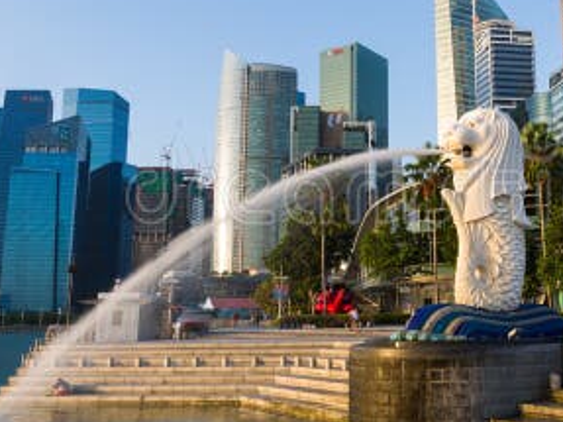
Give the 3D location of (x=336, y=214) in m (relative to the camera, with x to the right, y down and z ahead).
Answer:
(6.35, 0.46, 76.31)

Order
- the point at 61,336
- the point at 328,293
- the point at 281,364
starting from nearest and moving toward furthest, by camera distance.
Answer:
the point at 281,364
the point at 61,336
the point at 328,293

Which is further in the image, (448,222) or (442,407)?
(448,222)

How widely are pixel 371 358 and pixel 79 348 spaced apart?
19720mm

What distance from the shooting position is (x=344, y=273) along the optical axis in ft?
248

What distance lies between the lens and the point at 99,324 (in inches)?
1553

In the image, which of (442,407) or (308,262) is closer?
(442,407)

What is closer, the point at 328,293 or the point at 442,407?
the point at 442,407

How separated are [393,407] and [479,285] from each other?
4.50 m

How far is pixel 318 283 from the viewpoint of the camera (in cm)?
7622

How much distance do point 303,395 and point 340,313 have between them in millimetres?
33627

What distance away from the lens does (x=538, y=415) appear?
16694mm

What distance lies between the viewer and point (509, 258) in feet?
65.2

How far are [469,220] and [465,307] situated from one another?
2818mm

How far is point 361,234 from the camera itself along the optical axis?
2855 inches

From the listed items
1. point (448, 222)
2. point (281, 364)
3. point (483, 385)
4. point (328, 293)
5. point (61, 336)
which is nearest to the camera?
point (483, 385)

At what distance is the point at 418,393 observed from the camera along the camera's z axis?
696 inches

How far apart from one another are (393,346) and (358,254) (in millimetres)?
57944

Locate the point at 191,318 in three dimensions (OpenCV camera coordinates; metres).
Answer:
(-5.04, 6.59, 46.22)

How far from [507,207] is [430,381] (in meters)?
5.77

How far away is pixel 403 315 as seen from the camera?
46.9m

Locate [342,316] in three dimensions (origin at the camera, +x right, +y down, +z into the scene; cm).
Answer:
(472, 759, 5160)

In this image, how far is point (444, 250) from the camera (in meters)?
57.0
